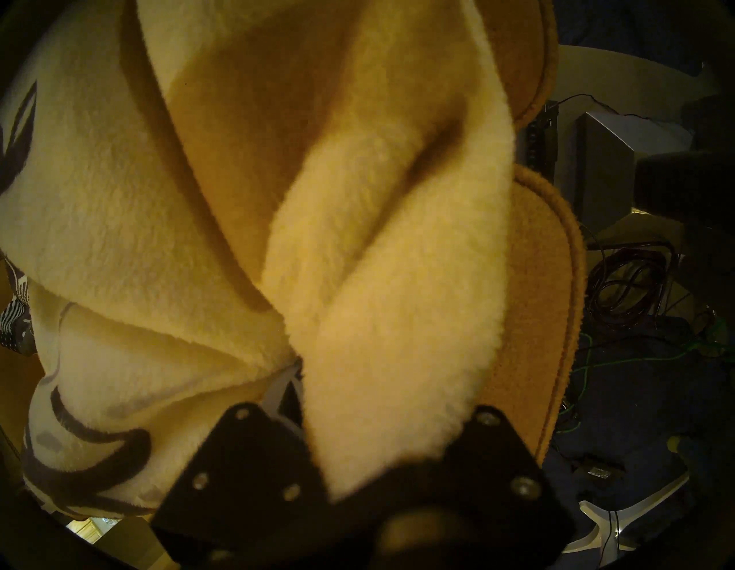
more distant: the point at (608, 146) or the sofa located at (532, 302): The point at (608, 146)
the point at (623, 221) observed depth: 408 millimeters
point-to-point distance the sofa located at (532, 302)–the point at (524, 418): 48 millimeters
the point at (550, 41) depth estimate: 95 millimeters
